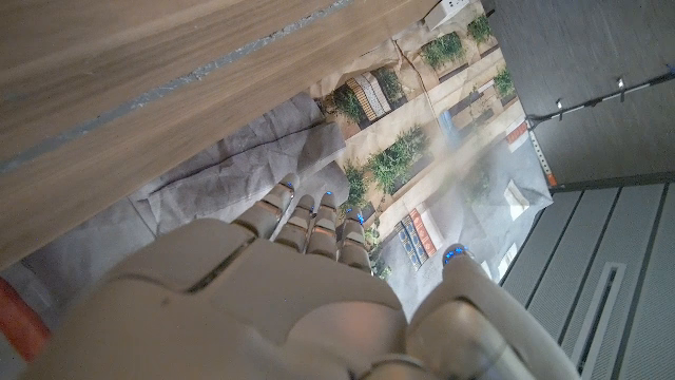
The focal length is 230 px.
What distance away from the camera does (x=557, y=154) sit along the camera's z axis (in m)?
2.00

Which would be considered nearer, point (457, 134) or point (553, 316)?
point (457, 134)

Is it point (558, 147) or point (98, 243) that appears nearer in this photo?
point (98, 243)

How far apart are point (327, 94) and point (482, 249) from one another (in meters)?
0.69

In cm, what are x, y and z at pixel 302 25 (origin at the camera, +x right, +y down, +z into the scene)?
(-5.4, -21.8, 32.1)

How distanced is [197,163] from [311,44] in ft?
1.04

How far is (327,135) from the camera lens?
59.3cm

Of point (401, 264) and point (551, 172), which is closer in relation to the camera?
point (401, 264)

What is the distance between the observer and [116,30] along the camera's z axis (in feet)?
0.53

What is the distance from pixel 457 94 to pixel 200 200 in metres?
0.85

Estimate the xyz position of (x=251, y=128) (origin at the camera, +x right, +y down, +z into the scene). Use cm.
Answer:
(-20.5, -14.8, 53.4)

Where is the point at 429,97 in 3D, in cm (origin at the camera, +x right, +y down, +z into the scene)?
(28.8, -30.4, 76.6)

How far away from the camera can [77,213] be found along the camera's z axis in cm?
35.5

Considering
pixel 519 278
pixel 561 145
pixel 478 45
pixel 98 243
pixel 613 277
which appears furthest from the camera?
pixel 561 145

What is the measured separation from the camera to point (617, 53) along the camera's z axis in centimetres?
147.7

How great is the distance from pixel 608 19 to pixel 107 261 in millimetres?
2540

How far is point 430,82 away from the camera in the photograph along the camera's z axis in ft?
2.54

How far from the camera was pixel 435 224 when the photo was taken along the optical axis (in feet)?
2.35

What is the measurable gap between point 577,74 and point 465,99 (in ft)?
5.03

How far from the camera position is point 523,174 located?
979mm

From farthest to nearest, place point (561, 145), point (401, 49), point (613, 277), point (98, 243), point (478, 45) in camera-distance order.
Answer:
point (561, 145) > point (613, 277) > point (478, 45) > point (401, 49) > point (98, 243)

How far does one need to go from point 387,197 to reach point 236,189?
1.269 ft

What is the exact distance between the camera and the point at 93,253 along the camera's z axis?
0.41 meters
